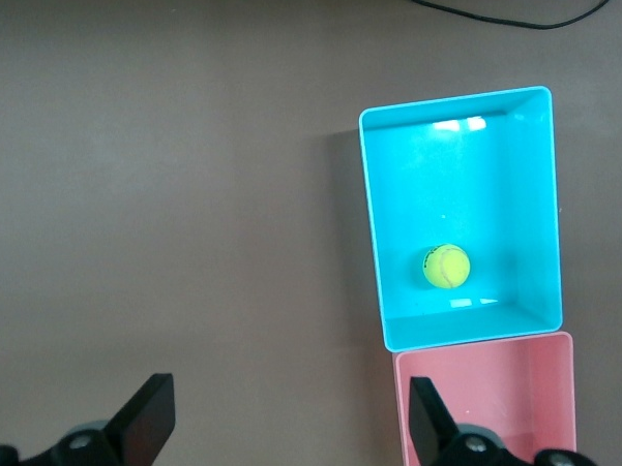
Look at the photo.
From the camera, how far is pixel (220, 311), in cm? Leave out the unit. 63.4
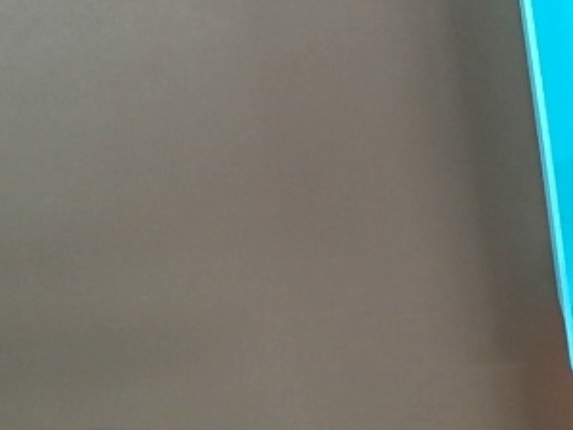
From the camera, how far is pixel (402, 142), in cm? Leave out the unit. 53.3
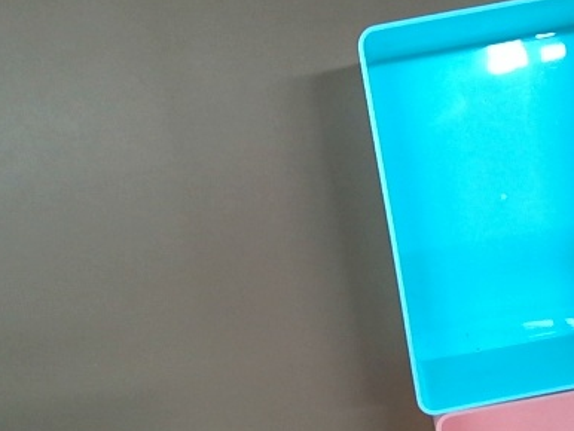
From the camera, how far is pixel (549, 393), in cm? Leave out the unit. 46.1
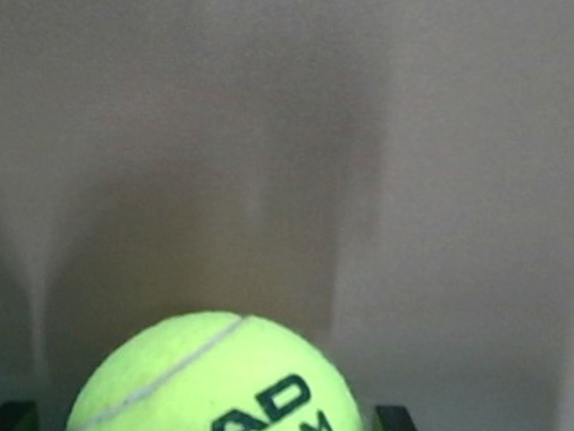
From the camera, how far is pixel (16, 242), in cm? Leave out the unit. 16.4
